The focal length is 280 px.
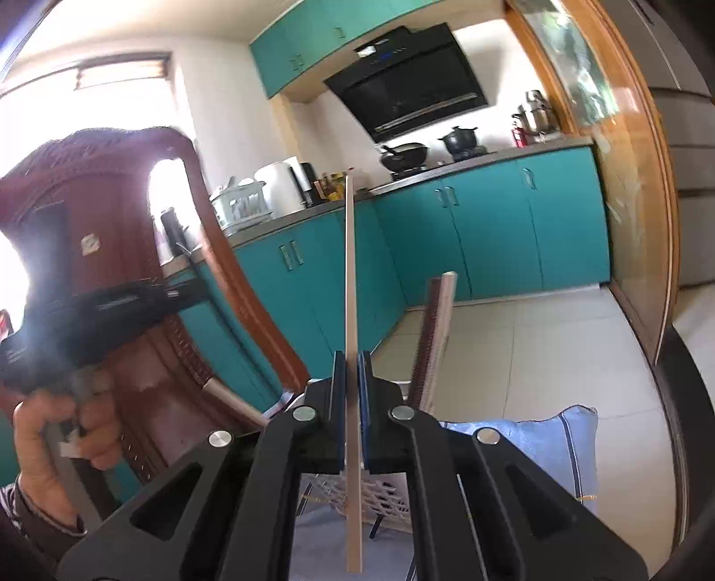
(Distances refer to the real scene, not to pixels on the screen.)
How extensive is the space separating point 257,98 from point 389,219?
4.186 ft

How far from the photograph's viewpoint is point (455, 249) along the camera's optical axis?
53.90 inches

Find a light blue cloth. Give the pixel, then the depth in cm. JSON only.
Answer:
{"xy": [550, 440], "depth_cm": 22.0}

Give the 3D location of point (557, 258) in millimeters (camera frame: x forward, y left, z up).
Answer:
(1091, -996, 159)

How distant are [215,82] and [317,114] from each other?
0.876 m

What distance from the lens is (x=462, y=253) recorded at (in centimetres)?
135.9

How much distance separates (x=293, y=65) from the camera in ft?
4.398

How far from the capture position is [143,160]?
28.0cm

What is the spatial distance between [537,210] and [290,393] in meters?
1.287

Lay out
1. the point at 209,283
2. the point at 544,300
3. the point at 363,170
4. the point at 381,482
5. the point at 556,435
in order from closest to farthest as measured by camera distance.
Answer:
the point at 381,482 → the point at 556,435 → the point at 209,283 → the point at 544,300 → the point at 363,170

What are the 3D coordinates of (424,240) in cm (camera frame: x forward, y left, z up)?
(144.0, -37.1, 26.7)

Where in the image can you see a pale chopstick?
(352, 358)

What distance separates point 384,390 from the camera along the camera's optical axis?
94 millimetres

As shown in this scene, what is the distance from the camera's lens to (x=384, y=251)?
4.984 ft

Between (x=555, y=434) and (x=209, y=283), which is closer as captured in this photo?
(x=555, y=434)

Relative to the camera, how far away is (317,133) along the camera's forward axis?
189.9 cm

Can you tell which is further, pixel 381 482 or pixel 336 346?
pixel 336 346

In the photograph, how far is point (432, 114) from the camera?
1431 millimetres

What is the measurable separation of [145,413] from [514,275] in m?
1.496
